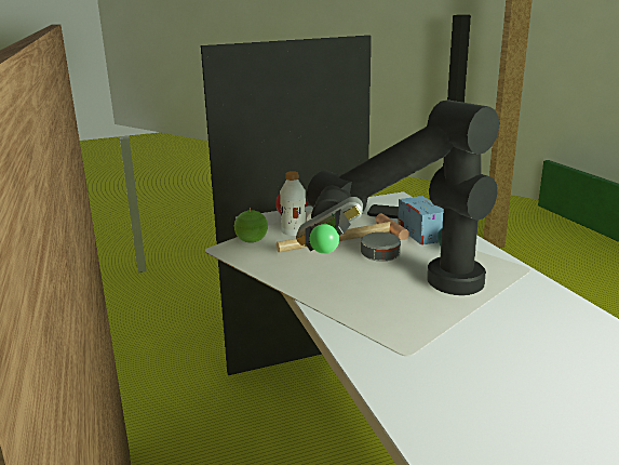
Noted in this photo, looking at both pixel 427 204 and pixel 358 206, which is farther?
pixel 427 204

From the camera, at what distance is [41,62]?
2.118 ft

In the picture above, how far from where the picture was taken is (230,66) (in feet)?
5.110

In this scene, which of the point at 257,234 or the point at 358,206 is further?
the point at 257,234

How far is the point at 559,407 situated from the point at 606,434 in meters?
0.063

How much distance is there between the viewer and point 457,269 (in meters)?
1.074

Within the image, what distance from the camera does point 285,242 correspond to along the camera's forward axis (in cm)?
124.7

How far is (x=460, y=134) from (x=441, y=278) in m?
0.281

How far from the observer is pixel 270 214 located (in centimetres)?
147.8

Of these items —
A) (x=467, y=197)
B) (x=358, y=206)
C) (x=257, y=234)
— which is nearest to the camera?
(x=358, y=206)

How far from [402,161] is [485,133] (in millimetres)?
147

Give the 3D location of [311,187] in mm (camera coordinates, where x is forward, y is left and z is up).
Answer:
(1094, -4, 88)

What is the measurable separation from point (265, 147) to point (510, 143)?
144.8cm

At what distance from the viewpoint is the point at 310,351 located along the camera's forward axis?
6.675 feet

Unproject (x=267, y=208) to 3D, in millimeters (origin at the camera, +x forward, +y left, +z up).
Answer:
(1764, 134, 78)

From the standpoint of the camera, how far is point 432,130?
0.982 m

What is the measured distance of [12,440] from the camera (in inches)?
10.59
